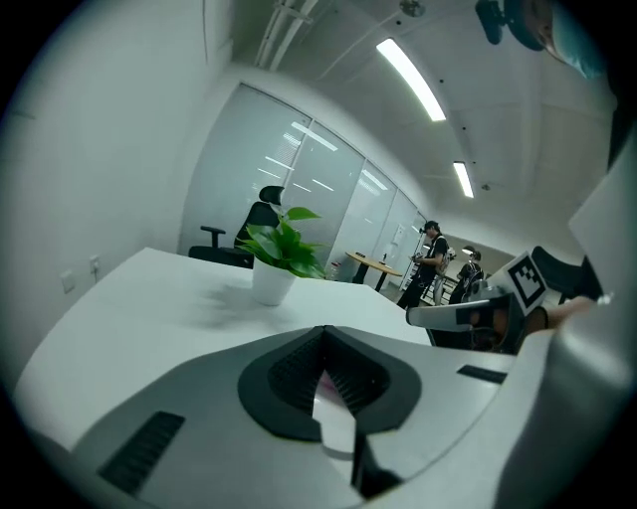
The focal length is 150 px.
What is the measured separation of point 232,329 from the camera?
21.0 cm

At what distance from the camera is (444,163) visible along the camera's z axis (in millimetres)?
2551

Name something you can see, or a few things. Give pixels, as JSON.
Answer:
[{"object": "white plate", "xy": [334, 415]}]

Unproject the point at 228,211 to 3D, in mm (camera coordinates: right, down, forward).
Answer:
(-1122, -511, 1633)

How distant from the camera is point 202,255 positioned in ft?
3.423

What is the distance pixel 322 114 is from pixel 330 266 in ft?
8.086

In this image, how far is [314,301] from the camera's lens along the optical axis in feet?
1.349

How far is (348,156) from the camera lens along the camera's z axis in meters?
2.174

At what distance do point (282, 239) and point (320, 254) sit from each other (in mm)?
2223

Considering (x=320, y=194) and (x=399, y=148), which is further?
(x=399, y=148)

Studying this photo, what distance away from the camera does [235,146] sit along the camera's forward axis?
1.419m

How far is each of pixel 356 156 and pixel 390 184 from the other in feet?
3.363

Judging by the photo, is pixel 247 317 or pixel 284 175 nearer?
pixel 247 317

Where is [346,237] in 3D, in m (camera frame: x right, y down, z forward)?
(0.475, -0.286, 2.658)

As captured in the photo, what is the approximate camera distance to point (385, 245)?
3.258 m

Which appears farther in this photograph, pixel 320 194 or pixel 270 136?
pixel 320 194

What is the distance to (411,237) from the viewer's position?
12.132ft

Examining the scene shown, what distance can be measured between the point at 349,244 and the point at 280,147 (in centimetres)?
192.7
